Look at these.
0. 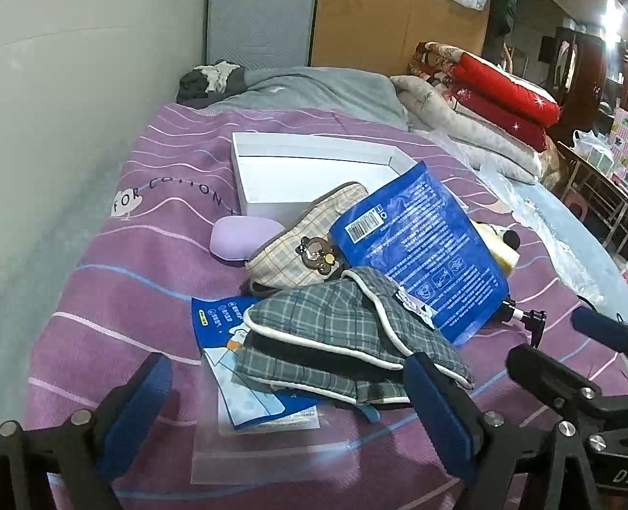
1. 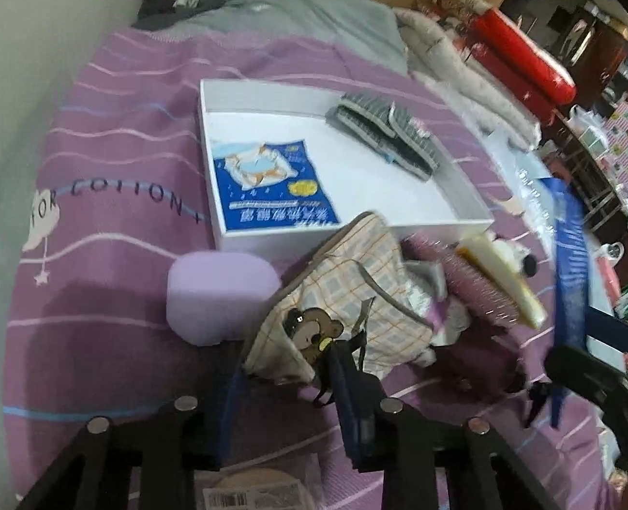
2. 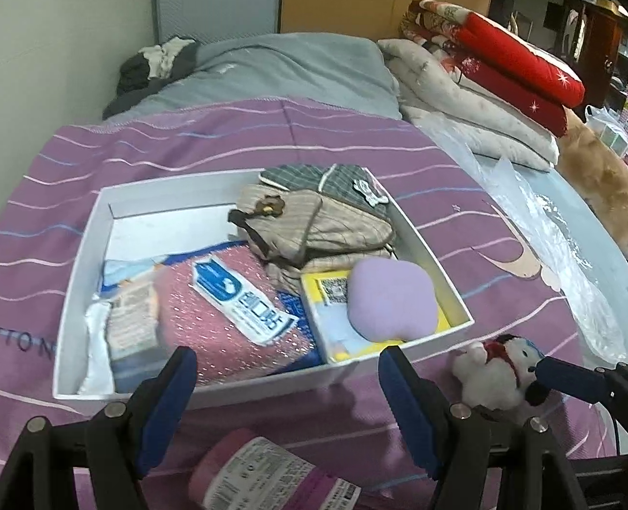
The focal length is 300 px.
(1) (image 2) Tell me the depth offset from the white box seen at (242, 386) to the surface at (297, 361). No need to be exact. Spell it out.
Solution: Twenty-seven millimetres.
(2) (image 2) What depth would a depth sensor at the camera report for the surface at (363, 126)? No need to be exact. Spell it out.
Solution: Three hundred seventy-five millimetres.
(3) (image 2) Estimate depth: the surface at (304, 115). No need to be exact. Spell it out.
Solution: Three hundred fifty-seven millimetres.
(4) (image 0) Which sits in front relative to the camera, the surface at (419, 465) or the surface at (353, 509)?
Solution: The surface at (353, 509).
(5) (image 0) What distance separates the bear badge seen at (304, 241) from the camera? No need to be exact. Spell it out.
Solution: One hundred eighty-eight millimetres.
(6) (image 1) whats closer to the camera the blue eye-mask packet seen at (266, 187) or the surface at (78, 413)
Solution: The surface at (78, 413).
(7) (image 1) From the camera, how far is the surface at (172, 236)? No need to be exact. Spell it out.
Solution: One hundred fifty-nine millimetres.
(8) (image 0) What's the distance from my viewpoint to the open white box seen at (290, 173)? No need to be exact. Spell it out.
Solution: Three hundred seventy-four millimetres.
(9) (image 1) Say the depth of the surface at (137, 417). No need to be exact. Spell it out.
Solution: One hundred two millimetres.
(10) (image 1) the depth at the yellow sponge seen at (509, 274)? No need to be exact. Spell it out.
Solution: Two hundred three millimetres.
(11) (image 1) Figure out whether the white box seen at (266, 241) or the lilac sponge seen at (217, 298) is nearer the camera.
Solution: The lilac sponge.
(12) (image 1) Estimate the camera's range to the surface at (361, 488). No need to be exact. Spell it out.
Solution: One hundred twenty millimetres.
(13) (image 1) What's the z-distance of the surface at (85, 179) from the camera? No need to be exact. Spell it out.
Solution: One hundred forty millimetres.
